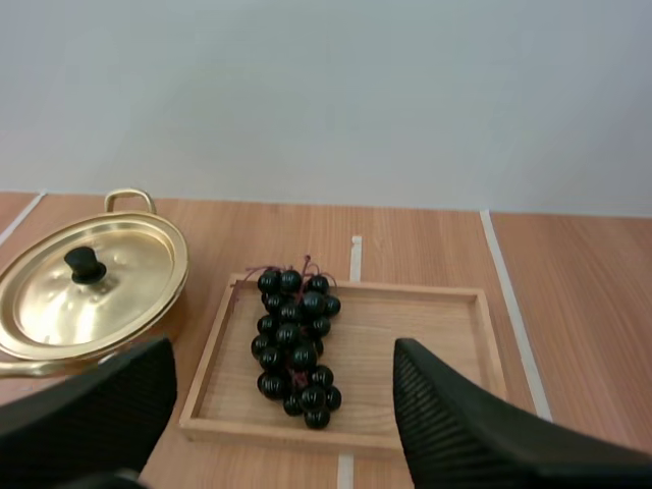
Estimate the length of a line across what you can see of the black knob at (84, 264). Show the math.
Real span ≈ 3.3 cm
Edge pixels: (76, 247), (93, 282)
Span in the image = √((93 - 76)² + (282 - 247)²) = 39 px
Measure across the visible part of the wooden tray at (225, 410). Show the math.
Real span ≈ 15.8 cm
Edge pixels: (340, 451), (350, 282)
Span in the image = √((350 - 340)² + (451 - 282)²) = 169 px
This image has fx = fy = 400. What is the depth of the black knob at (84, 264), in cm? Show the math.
Distance from the camera = focal length × real span / span in the image = 400 × 3.3 / 39 = 33.8 cm
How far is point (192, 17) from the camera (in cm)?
37.4
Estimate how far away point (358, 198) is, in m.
0.518
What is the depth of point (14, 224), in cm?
51.3
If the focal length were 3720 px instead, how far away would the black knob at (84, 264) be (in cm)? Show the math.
Distance from the camera = focal length × real span / span in the image = 3720 × 3.3 / 39 = 314.8 cm
